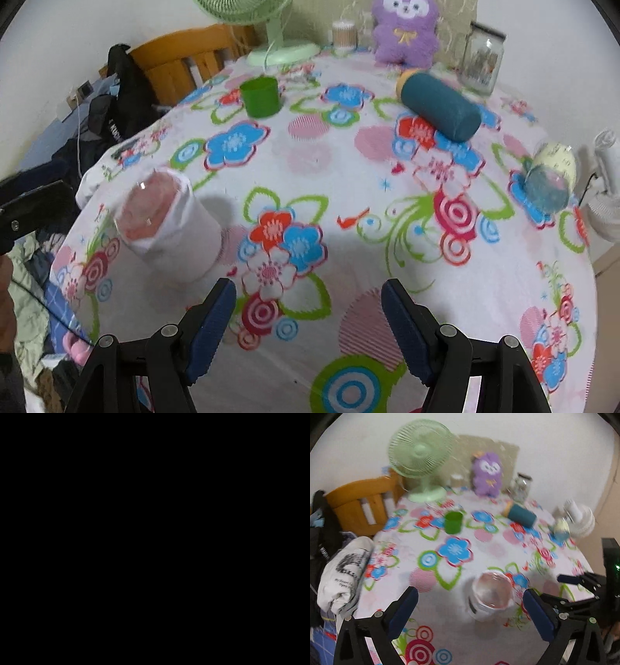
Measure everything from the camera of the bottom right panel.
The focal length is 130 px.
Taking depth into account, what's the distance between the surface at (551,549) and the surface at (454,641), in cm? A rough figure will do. 37cm.
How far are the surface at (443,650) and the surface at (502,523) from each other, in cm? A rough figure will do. 38cm.
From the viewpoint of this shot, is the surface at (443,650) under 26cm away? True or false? True.
